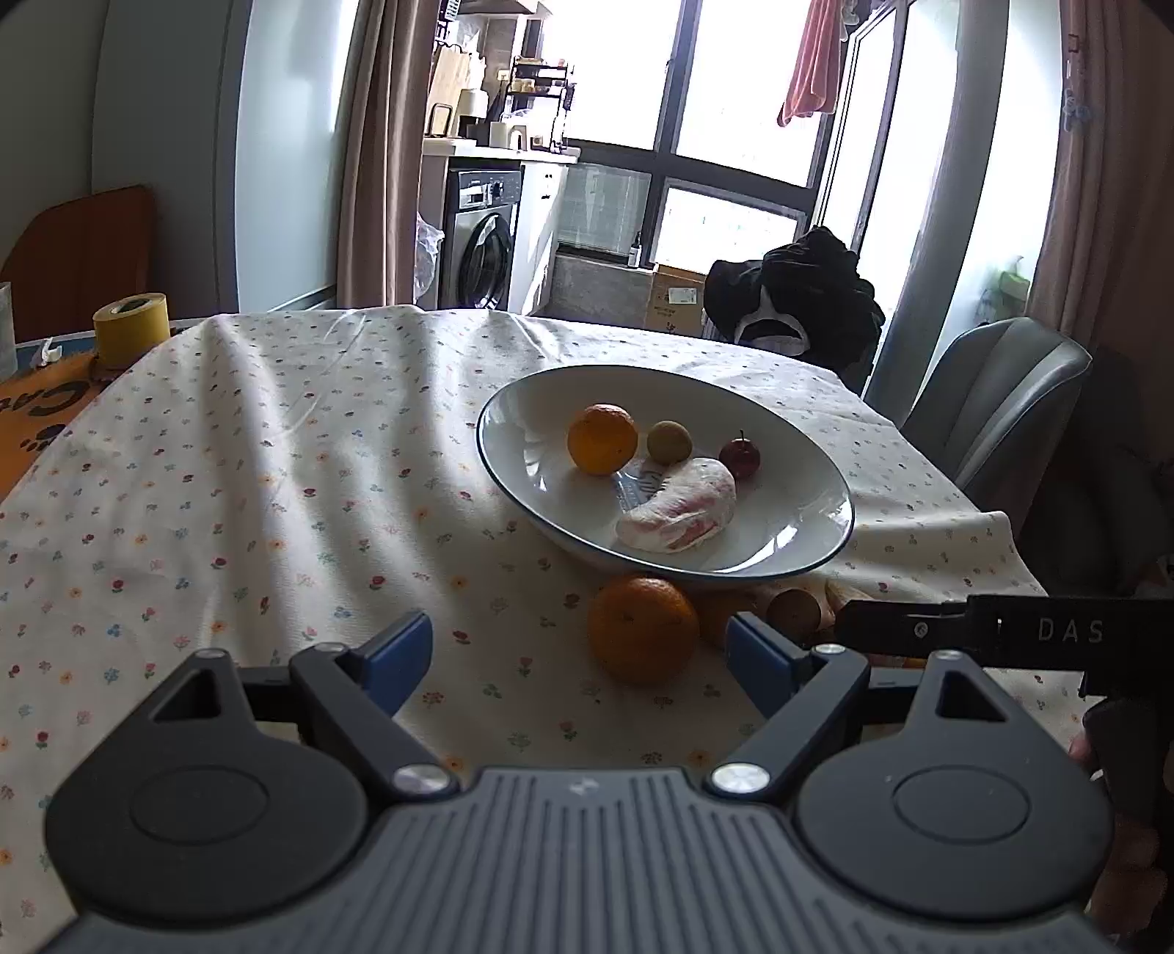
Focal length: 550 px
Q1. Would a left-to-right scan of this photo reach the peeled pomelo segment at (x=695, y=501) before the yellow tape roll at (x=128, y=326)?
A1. no

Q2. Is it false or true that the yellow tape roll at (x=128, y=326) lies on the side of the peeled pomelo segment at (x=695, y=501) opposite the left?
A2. false

